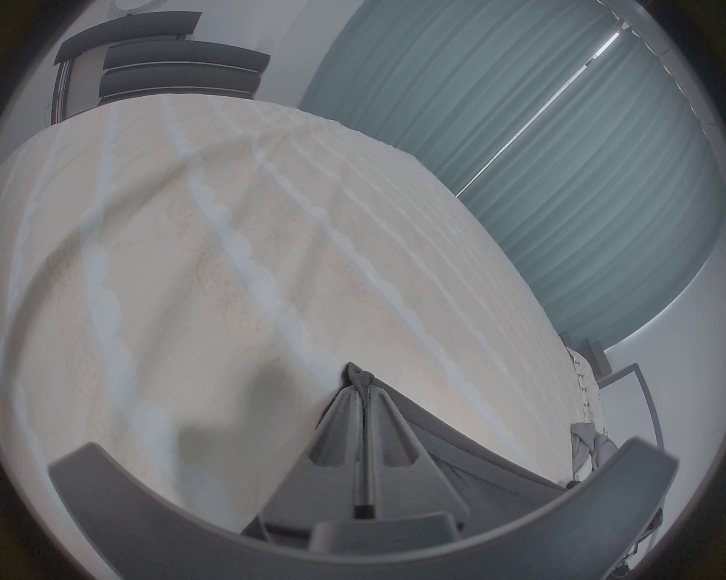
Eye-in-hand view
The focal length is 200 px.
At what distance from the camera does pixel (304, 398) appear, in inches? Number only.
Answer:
3.2
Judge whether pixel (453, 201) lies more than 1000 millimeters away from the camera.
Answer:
No
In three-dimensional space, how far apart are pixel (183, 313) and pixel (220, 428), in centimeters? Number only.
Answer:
5.1
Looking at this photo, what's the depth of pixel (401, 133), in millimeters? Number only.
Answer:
1129
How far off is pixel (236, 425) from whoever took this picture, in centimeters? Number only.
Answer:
5.9
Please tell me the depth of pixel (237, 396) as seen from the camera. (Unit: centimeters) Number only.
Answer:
6.5
